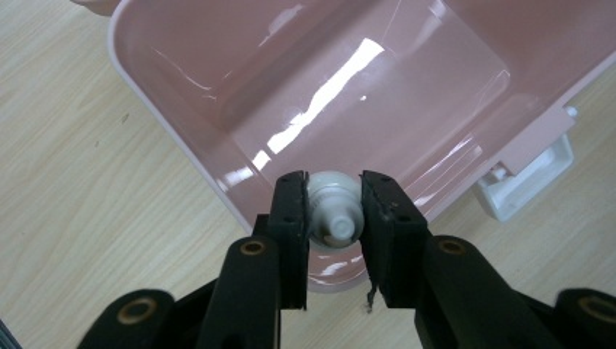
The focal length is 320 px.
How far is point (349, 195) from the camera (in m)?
0.094
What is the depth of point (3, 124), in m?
0.276
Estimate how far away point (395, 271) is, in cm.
7.2
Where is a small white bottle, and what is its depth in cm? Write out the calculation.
Position in the image: (333, 211)
Opposite edges: (333, 171), (338, 247)
Size in the image = √((338 - 333)² + (247 - 171)²) = 76 px
True size ≈ 2.3 cm
Distance = focal length · true size / size in the image = 320 · 2.3 / 76 = 9.7 cm
